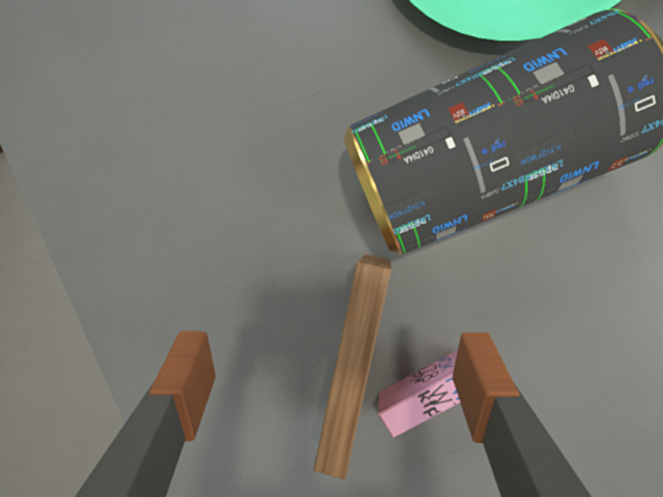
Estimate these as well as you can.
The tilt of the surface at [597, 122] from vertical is 69 degrees.
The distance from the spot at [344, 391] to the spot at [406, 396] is 48 mm.
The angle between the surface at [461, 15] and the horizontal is 29 degrees.
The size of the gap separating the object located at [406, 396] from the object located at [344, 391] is 10 mm.
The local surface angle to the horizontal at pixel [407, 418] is 0 degrees.
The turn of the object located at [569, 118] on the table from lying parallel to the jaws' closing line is 23 degrees.
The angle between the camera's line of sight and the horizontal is 82 degrees.
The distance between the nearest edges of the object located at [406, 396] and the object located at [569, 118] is 63 mm.
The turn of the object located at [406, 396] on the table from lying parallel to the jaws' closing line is 32 degrees.
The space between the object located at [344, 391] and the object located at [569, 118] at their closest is 6 mm.
